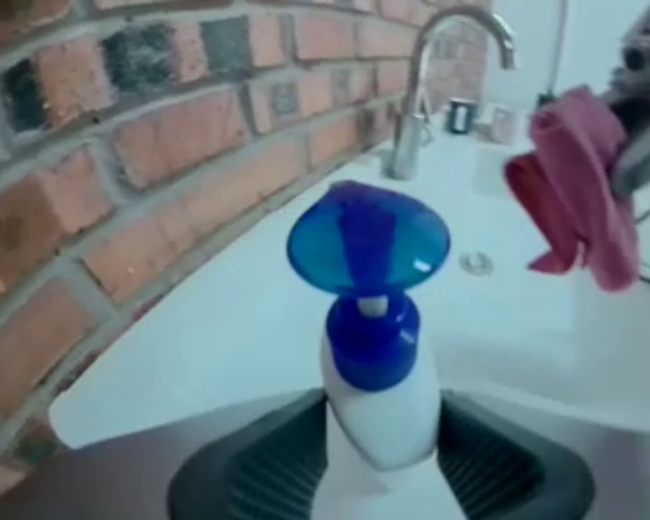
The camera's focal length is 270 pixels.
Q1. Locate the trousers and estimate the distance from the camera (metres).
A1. I can't find the trousers in this picture.

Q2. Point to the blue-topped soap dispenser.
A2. (381, 414)

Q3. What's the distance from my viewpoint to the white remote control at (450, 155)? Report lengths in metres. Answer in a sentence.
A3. I don't see any white remote control in this image.

